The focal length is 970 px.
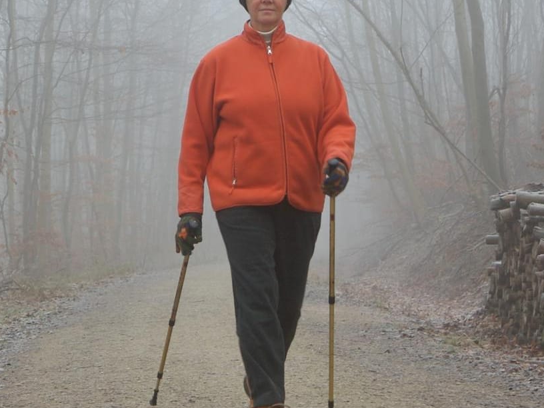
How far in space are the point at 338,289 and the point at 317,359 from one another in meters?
10.2

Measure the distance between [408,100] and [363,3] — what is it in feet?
15.1

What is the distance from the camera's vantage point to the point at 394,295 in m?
17.7

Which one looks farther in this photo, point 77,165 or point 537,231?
point 77,165

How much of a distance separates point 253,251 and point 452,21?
38.3 m

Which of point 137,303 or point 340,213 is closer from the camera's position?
point 137,303

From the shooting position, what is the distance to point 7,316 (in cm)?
1208

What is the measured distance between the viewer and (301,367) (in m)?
7.53

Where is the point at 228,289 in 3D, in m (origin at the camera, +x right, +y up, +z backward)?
(-0.69, -1.32, -15.06)

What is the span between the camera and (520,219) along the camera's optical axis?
31.3ft

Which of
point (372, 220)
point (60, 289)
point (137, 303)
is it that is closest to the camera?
point (137, 303)

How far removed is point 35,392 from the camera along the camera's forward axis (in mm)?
6819

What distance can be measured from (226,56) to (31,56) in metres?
29.1

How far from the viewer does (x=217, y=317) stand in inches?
433

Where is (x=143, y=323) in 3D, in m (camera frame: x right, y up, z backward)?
(-1.44, -1.33, -10.82)

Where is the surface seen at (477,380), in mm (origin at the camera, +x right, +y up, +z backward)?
(1501, -1298, -7340)

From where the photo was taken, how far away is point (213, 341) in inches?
353

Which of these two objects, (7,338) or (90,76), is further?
(90,76)

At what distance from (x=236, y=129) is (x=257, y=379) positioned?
50.8 inches

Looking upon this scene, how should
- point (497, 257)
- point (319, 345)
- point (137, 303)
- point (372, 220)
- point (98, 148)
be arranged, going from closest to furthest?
point (319, 345) < point (497, 257) < point (137, 303) < point (98, 148) < point (372, 220)

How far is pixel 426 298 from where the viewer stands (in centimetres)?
1690

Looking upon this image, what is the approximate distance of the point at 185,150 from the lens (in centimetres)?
525

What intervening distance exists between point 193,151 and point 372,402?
6.88 ft
